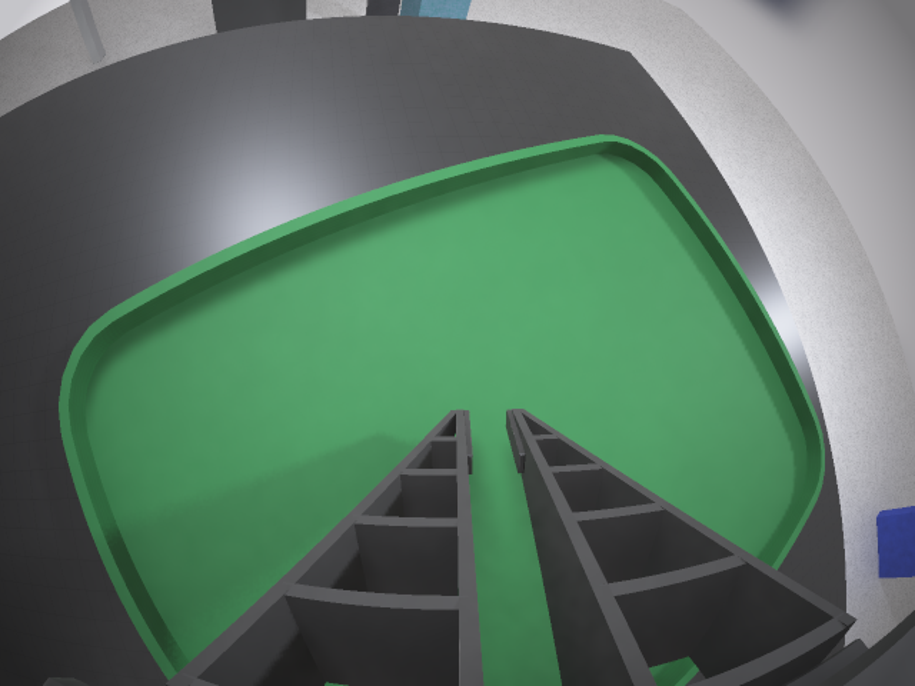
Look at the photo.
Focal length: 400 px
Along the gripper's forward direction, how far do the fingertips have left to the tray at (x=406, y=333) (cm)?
2.2 cm.
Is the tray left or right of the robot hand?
Left.
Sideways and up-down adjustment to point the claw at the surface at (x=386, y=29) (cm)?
5.6 cm to the left, 20.5 cm up.
